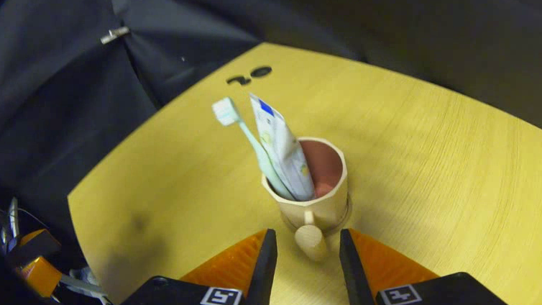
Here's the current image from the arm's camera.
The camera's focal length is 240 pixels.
The surface at (246, 244) lies at a distance from the tabletop @ (461, 154) of about 31.4 cm.
Comparing the tabletop @ (461, 154) with the surface at (334, 16), the object at greater depth is the surface at (334, 16).
The distance between the lens and the surface at (154, 16) is 58.3 cm.
